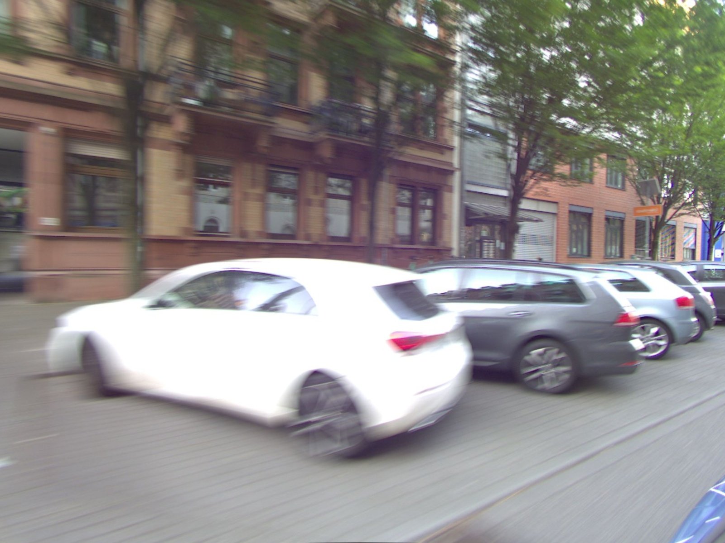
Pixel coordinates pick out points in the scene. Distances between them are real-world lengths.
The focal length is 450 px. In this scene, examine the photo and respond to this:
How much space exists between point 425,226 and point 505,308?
13.1 meters

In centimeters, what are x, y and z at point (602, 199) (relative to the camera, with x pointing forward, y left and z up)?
(2374, -1270, 366)

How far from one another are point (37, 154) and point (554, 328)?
35.3 ft

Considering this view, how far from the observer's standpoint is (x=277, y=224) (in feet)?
61.3

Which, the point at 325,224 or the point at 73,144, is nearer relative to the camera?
the point at 73,144

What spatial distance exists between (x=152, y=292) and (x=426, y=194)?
48.9 ft

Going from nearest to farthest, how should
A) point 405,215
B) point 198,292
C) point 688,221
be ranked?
point 198,292
point 405,215
point 688,221

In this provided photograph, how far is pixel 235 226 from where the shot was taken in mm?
12220

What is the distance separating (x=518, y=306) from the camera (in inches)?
206

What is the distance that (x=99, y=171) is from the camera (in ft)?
35.0

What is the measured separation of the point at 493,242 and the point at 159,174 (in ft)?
43.5

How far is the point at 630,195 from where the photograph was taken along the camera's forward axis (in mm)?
25465

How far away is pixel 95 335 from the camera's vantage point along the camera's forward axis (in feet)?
14.6

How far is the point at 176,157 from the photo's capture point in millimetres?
11190

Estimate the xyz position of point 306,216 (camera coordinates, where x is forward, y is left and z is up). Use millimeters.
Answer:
(13431, 1671, 1577)

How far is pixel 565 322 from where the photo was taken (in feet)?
16.5

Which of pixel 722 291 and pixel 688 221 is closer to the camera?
pixel 722 291

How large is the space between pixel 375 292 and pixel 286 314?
0.74m

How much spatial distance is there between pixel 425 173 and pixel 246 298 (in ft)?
44.0

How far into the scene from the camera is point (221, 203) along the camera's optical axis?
46.7ft

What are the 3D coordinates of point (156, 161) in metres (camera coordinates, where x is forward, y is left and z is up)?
(11.00, 5.04, 2.61)

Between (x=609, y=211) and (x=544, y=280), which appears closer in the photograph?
(x=544, y=280)

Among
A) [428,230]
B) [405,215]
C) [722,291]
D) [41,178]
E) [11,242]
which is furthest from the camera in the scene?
[405,215]
